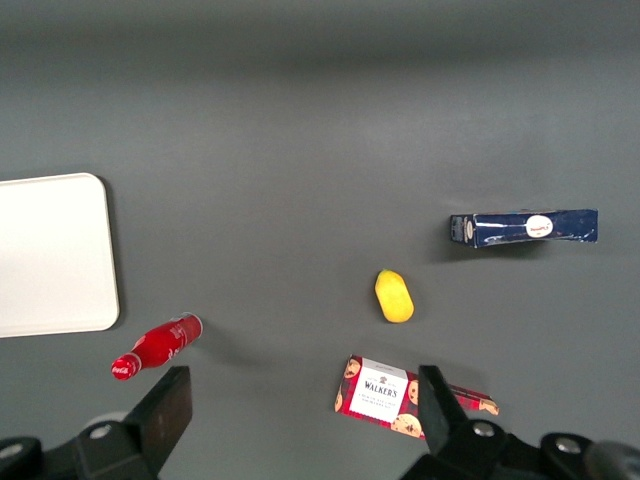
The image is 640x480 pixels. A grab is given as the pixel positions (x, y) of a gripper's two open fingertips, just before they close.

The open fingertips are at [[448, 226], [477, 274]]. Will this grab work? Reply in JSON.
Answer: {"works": false, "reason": "slips"}

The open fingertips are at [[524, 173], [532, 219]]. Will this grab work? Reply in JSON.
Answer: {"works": false, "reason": "finger_hits_object"}

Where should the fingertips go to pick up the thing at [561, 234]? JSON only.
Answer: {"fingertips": [[524, 204], [526, 247]]}

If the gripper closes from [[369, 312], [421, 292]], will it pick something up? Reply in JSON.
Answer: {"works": true}

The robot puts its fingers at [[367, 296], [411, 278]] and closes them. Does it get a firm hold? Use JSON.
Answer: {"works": true}

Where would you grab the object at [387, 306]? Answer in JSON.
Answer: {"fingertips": [[372, 302], [412, 288]]}

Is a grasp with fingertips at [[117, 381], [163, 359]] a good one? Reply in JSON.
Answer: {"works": true}

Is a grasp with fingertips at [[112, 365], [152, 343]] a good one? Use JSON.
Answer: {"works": true}

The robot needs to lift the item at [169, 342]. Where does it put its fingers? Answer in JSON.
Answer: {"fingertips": [[118, 340], [147, 383]]}

